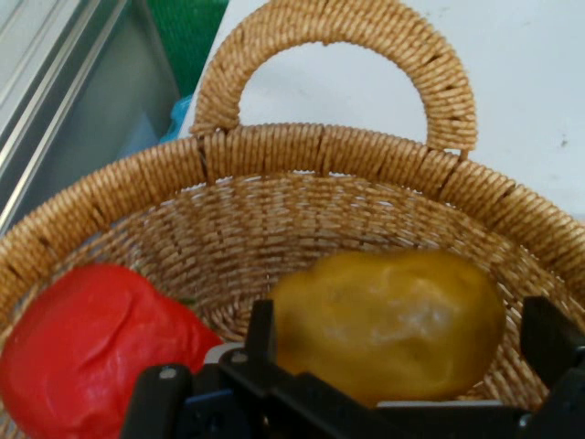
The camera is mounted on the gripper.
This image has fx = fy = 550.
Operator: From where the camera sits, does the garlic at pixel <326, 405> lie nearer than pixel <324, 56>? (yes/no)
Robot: not in frame
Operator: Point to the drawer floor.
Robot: can't see any drawer floor
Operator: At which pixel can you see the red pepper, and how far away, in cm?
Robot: <87, 338>, 18cm
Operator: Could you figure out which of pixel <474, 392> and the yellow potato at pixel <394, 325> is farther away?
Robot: pixel <474, 392>
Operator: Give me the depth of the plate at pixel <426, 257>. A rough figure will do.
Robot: no plate in view
